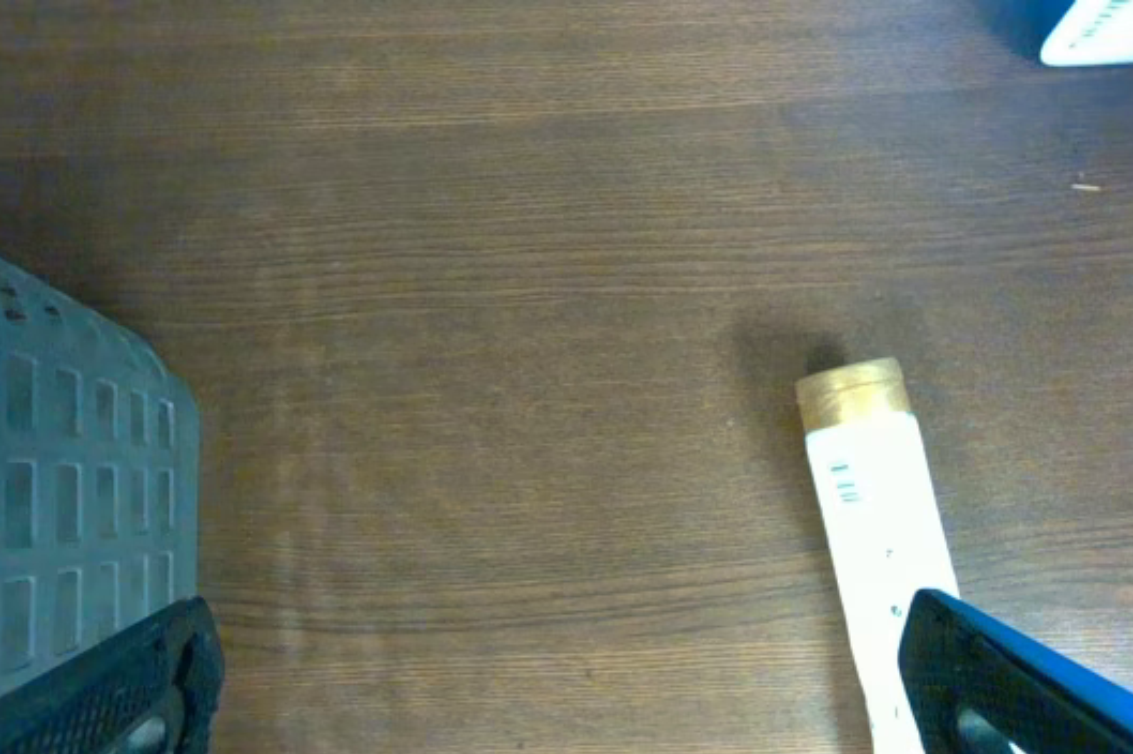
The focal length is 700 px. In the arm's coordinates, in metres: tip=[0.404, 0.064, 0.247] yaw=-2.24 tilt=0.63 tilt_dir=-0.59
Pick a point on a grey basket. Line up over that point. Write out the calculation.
Grey basket: at (37, 414)
Going straight down, the gripper lands at: (589, 544)
Offset right in the picture ≈ -0.174 m
Offset up in the picture ≈ 0.045 m
Picture right, in the arm's axes = (cos(yaw), sin(yaw)) = (cos(-2.24), sin(-2.24)) = (-0.620, -0.784)
Picture up, in the arm's axes = (-sin(yaw), cos(yaw)) = (0.784, -0.620)
Move = offset right · picture right + offset up · picture up = -0.174 · (-0.620, -0.784) + 0.045 · (0.784, -0.620) = (0.143, 0.109) m
New position = tip + move = (0.404, 0.064) + (0.143, 0.109) = (0.547, 0.173) m
Distance to move = √(0.143² + 0.109²) = 0.180 m
Lined up before the move (within 0.02 m)? 0.180 ≥ 0.02, so no
